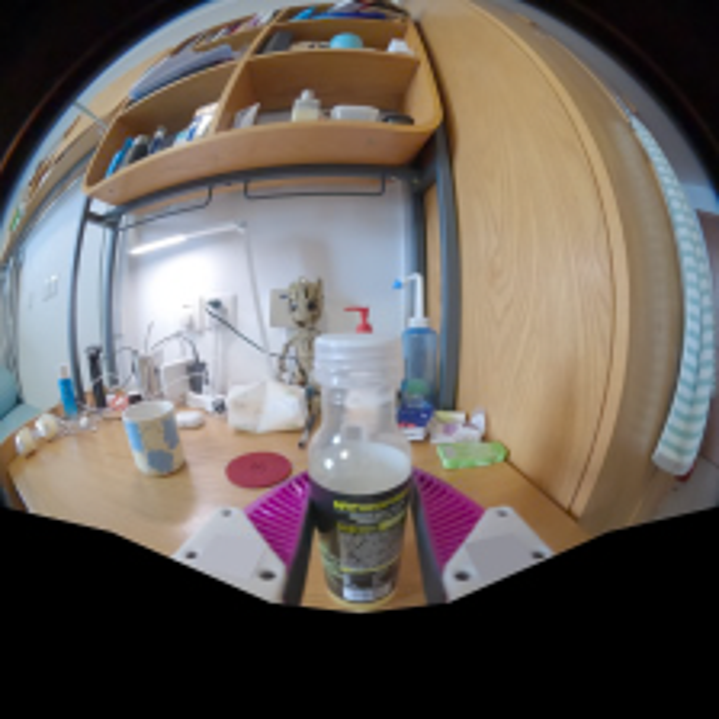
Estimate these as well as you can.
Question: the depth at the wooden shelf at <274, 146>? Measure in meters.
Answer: The depth is 0.382 m.

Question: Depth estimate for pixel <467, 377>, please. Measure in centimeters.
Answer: About 45.1 cm from the camera.

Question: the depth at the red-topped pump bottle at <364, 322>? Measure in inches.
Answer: Looks like 17.1 in.

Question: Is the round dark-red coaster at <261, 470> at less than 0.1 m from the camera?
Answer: No

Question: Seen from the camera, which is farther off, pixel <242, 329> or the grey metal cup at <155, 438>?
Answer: Pixel <242, 329> is deeper.

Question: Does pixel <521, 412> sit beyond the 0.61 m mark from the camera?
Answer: No

